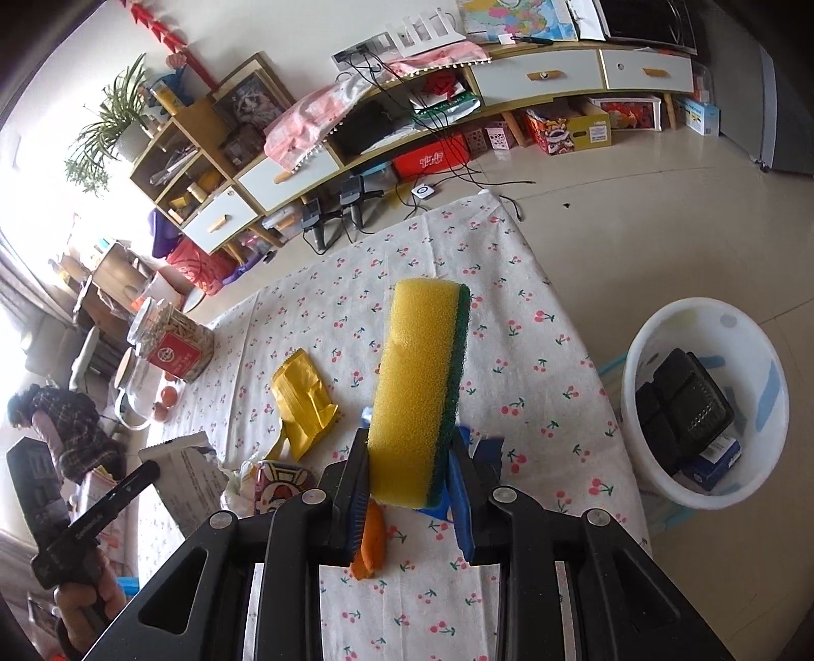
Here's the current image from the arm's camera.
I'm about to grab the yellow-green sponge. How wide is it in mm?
approximately 28 millimetres
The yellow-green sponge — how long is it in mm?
approximately 81 millimetres
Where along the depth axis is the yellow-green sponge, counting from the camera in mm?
approximately 103 millimetres
